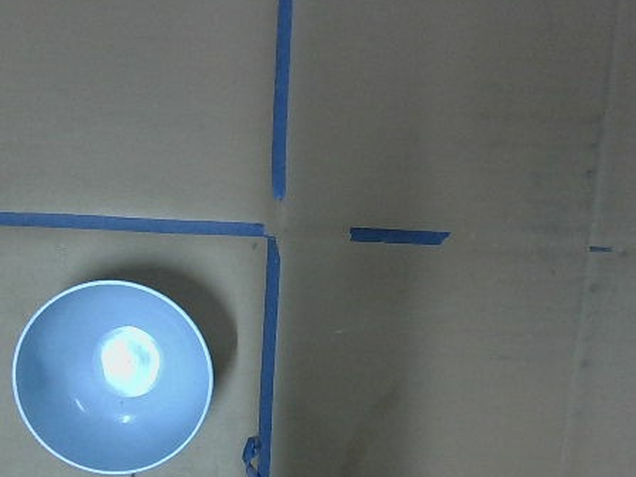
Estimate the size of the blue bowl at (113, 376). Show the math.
True size ≈ 13.6 cm
Edges: (13, 377), (212, 377)
Apparent size = 212 − 13 = 199 px
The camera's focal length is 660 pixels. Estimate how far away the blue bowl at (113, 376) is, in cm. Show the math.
Distance from the camera = focal length × true size / apparent size = 660 × 13.6 / 199 = 45.1 cm
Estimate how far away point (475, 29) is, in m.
0.46
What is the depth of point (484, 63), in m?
0.47
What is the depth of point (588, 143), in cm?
47.7
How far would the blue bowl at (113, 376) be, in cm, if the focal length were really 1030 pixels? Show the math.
Distance from the camera = focal length × true size / apparent size = 1030 × 13.6 / 199 = 70.4 cm
